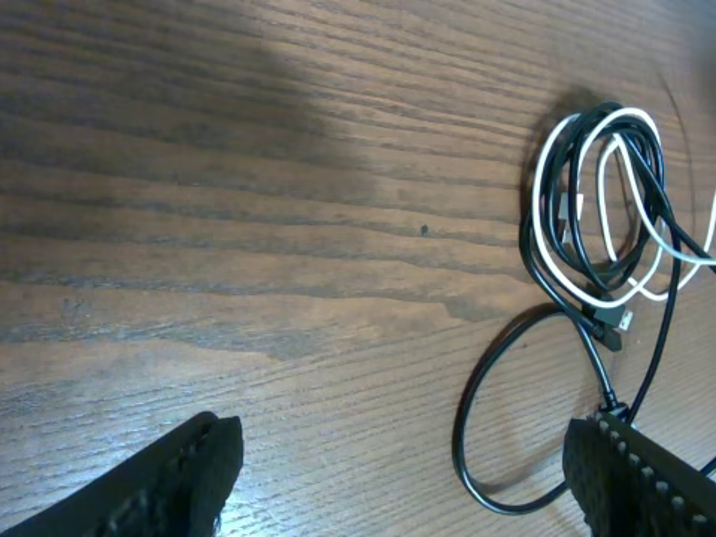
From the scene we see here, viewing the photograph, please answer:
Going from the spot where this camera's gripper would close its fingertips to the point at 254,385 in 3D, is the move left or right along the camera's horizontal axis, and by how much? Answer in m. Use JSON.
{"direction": "left", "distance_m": 0.043}

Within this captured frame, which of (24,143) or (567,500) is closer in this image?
(24,143)

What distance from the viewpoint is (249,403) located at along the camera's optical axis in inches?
6.57

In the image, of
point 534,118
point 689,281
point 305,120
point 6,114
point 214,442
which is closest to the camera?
point 214,442

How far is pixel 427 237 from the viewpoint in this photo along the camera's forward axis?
0.670 feet

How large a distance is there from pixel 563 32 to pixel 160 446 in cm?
27.1

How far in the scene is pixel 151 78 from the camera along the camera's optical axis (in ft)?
0.501

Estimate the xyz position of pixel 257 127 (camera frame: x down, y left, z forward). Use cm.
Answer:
(-4.8, 3.4, 16.9)

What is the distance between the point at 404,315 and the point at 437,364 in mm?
28

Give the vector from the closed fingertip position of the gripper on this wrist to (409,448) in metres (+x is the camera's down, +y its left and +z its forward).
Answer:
(0.041, -0.013, 0.104)

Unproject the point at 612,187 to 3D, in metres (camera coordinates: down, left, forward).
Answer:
(-0.048, -0.150, 0.272)

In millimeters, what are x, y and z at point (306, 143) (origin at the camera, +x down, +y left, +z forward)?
(-45, 18, 177)

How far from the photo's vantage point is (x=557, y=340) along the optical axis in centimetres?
24.6

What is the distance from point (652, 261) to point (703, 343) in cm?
9.5

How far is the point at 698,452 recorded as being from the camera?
325mm

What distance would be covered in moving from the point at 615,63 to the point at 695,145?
0.108m

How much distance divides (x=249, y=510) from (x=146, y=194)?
10.8 cm

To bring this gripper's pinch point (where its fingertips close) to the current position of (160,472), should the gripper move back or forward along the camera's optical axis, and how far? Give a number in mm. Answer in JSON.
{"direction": "back", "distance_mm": 21}

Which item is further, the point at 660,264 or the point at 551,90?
the point at 660,264

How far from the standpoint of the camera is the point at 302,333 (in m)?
0.176

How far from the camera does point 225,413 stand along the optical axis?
163mm

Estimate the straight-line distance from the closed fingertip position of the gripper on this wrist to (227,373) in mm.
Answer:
86

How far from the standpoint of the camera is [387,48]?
195mm

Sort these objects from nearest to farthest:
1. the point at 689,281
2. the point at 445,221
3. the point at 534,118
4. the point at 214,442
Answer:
the point at 214,442 < the point at 445,221 < the point at 534,118 < the point at 689,281

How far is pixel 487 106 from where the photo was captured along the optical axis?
22.2 centimetres

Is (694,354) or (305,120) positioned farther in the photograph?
(694,354)

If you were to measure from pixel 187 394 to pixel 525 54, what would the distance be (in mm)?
216
